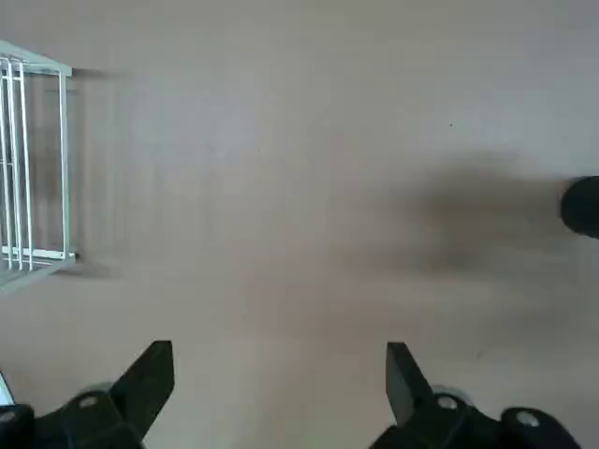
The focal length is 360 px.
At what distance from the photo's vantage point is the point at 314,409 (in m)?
0.657

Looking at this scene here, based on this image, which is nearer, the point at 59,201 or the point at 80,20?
the point at 80,20

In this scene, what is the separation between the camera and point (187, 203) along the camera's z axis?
59.5cm

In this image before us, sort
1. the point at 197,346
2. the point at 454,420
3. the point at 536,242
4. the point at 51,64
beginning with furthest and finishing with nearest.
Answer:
1. the point at 197,346
2. the point at 536,242
3. the point at 51,64
4. the point at 454,420

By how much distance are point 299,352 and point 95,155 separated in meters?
0.474

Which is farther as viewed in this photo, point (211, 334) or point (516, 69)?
point (211, 334)

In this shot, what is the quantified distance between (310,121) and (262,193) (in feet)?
0.446

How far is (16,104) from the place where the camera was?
568 millimetres

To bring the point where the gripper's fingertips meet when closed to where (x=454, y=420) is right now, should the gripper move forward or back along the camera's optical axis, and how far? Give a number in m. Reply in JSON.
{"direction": "back", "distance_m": 0.068}

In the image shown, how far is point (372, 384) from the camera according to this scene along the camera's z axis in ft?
2.111

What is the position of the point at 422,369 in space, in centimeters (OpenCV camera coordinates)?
(21.3, 24.5, 63.5)

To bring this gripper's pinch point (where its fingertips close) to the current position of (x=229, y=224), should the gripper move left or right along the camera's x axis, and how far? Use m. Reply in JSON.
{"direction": "left", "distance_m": 0.109}

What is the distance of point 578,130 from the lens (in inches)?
21.64

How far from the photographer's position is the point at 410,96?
1.808 feet

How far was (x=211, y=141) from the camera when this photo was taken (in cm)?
57.5

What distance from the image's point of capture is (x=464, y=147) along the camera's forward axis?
1.843 feet

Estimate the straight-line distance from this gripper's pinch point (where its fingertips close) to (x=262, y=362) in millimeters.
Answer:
525

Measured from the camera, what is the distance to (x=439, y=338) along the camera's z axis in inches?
24.50

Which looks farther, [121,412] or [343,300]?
[343,300]

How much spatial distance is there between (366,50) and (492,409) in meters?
0.648

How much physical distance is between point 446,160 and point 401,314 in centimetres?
26.5

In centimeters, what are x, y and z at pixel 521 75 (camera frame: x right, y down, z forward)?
(33.0, -23.1, 53.9)

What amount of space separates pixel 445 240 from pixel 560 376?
0.324 meters

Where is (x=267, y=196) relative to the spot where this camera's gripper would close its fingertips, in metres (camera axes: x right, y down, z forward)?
(-0.047, -0.104, 0.432)

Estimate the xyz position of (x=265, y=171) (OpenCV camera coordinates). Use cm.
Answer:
(-5.7, -9.3, 58.1)

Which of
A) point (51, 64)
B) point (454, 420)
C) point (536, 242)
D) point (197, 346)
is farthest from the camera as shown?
point (197, 346)

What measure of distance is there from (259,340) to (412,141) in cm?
41.8
